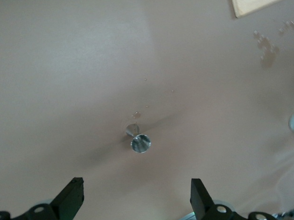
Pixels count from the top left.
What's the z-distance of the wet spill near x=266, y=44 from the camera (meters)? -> about 0.613m
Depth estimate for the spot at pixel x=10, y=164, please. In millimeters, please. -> about 478mm
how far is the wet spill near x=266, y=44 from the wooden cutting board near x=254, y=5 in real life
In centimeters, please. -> about 13.9cm
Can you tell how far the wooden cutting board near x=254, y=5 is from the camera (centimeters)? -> about 55.4cm
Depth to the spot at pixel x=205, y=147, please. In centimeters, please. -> about 63.1cm
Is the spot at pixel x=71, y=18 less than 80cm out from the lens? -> yes
